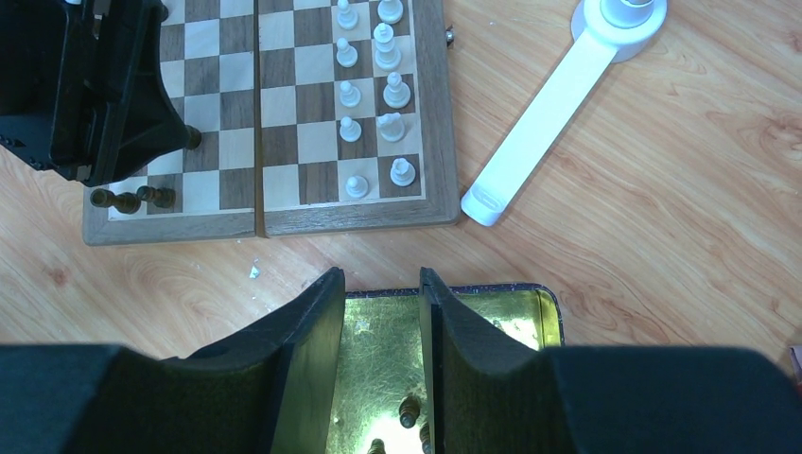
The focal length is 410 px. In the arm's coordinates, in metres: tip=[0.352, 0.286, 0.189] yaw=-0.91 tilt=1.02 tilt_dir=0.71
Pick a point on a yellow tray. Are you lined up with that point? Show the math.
Yellow tray: at (492, 288)
Going straight down, the gripper lands at: (408, 282)
Gap right in the image ≈ 0.056 m
Gap up in the image ≈ -0.004 m
Image right, in the arm's axes = (cos(yaw), sin(yaw)) = (cos(-0.91), sin(-0.91)) = (0.614, -0.790)
Image up, in the arm's axes = (-sin(yaw), cos(yaw)) = (0.790, 0.614)
Move = gap right · image right + gap up · image up = 0.056 · (0.614, -0.790) + (-0.004) · (0.790, 0.614) = (0.031, -0.047) m
Target = tip + move = (0.352, 0.286) + (0.031, -0.047) = (0.383, 0.239) m
Length of the move = √(0.031² + (-0.047)²) = 0.056 m
Lined up (within 0.02 m)? 0.056 ≥ 0.02, so no
